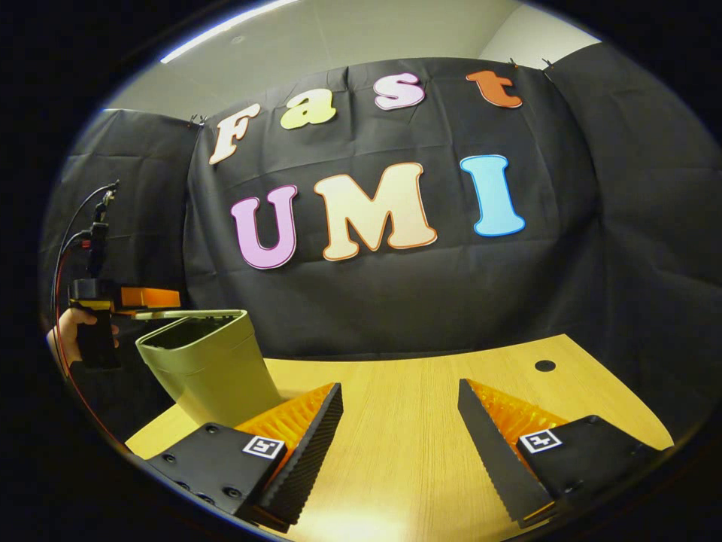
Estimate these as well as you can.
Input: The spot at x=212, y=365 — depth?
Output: 290 mm
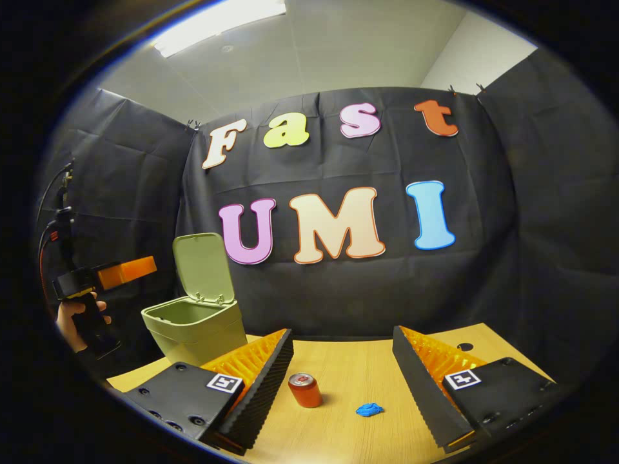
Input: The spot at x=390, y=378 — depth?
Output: 396 mm
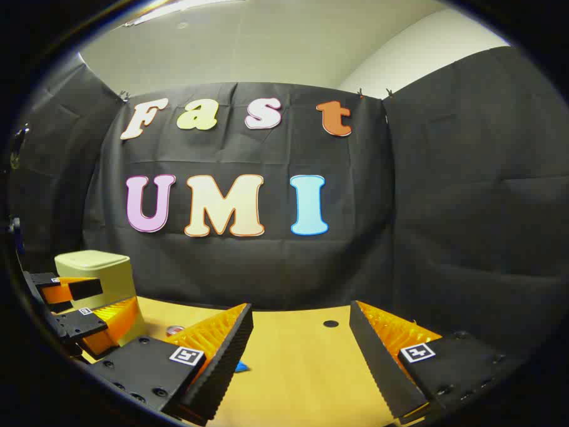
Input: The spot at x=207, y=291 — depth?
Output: 849 mm
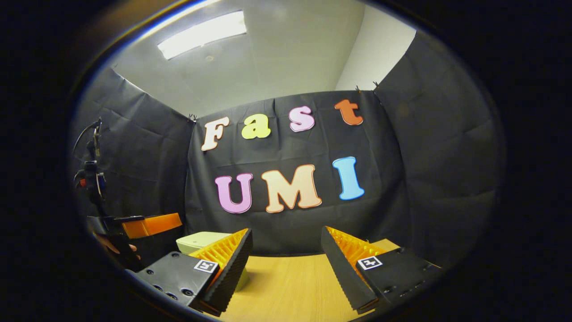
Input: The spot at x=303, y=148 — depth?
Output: 1010 mm
